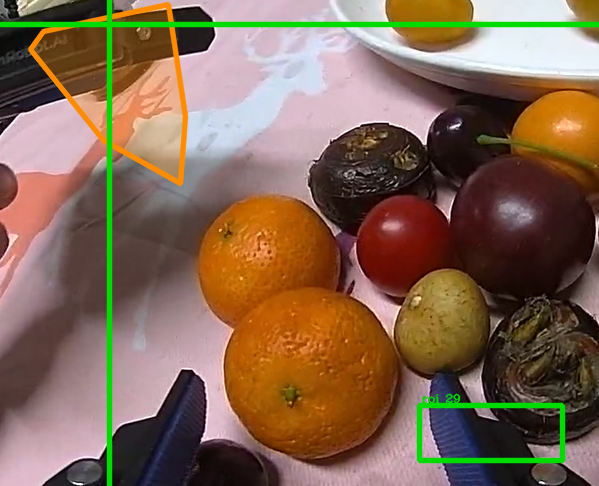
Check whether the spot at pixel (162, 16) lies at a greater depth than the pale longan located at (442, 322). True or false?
True.
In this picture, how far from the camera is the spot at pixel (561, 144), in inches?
The camera is 4.9 inches from the spot at pixel (561, 144).
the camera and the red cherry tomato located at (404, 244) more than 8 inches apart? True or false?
False.
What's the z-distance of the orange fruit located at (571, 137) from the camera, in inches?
Around 4.8 inches.
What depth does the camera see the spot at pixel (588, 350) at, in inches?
Maybe 3.8 inches.
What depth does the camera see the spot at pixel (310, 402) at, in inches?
Approximately 4.1 inches.
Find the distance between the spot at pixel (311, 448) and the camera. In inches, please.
4.3 inches.
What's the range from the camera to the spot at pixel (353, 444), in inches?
Approximately 4.3 inches.
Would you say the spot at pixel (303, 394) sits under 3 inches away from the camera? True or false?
False.
